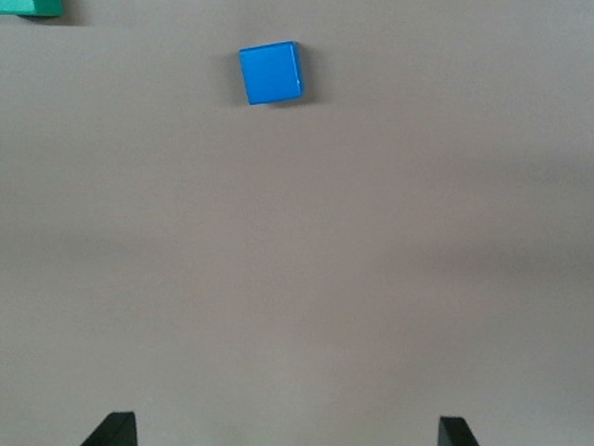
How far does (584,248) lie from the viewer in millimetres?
554

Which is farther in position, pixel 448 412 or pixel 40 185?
pixel 448 412

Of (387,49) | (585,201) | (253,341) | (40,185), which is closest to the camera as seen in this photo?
(387,49)

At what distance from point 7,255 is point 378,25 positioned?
486 mm

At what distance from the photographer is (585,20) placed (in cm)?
47.8

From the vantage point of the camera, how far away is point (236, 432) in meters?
0.675

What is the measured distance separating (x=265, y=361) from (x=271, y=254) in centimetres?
14.5

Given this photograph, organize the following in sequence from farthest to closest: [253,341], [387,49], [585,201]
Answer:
1. [253,341]
2. [585,201]
3. [387,49]

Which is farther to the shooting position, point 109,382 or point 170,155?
point 109,382

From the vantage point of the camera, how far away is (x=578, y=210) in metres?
0.539

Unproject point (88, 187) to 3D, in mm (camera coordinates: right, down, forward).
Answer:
(-227, -38, 575)

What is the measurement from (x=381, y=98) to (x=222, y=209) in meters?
0.207

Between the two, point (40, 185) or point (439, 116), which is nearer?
point (439, 116)

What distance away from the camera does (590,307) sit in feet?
1.891

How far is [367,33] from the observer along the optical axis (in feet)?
1.638

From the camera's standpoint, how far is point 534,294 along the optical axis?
0.576 metres

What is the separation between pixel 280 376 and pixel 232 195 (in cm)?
23.9

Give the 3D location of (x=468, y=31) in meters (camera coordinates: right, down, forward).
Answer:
(0.166, -0.185, 0.491)

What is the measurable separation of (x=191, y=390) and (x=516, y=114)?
1.655 feet

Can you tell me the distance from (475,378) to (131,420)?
21.82 inches

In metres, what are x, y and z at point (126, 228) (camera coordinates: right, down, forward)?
(-0.191, 0.007, 0.588)

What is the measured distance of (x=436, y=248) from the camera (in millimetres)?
567

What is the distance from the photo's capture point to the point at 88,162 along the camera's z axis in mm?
564
